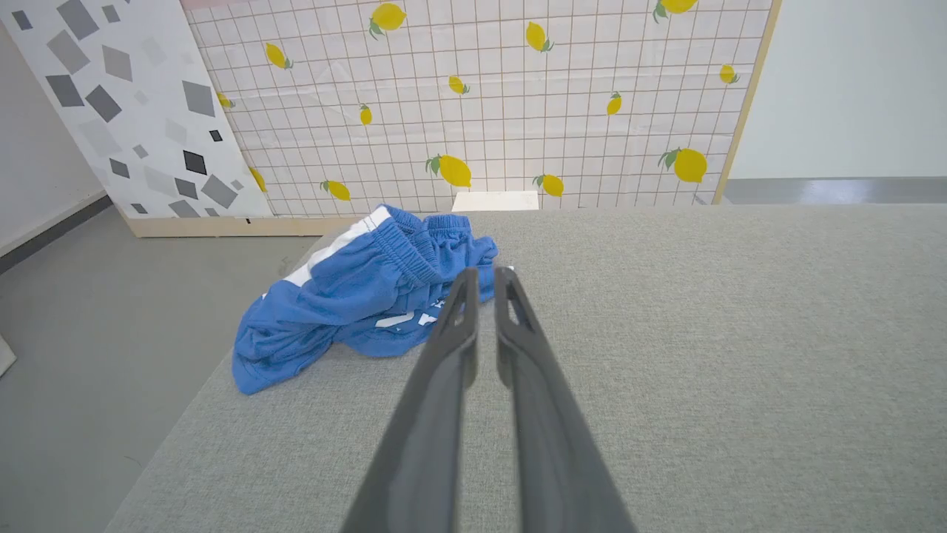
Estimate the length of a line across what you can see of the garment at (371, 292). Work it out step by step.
Actual span ≈ 22.7 cm
Opposite edges: (235, 380), (470, 229)
Span in the image = sqrt((470 - 235)^2 + (380 - 229)^2) = 279 px
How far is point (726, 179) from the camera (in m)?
0.896
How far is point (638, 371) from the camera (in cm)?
25.5
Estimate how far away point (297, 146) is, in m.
0.972
